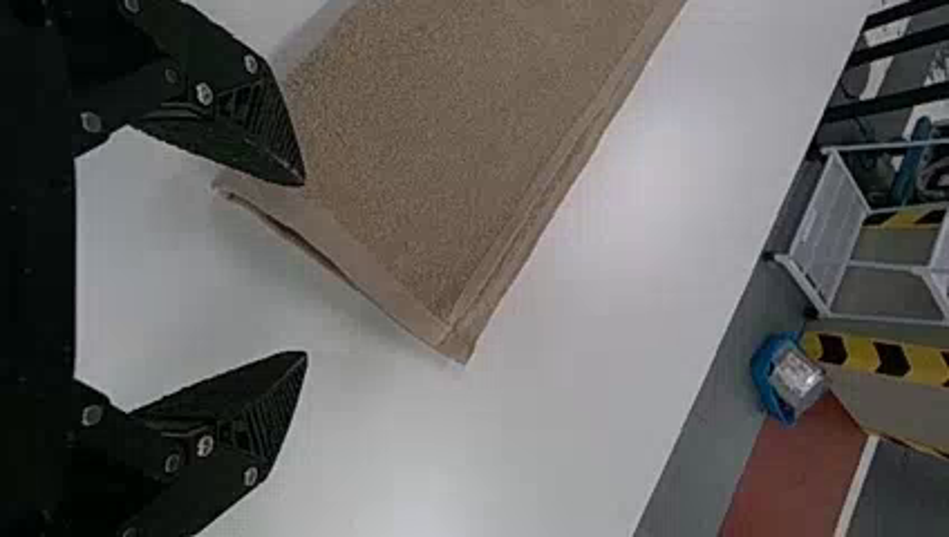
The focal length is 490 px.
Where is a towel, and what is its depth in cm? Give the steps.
Pixel: (455, 95)
Endpoints: (330, 36), (572, 182)
Size in the image = sqrt((572 - 330)^2 + (182 - 36)^2) = 283 px
Actual size: about 17.5 cm
Depth = focal length * actual size / size in the image = 490 * 17.5 / 283 = 30.3 cm
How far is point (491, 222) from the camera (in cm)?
30.5
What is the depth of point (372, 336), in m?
0.276
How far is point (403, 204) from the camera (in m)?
0.277
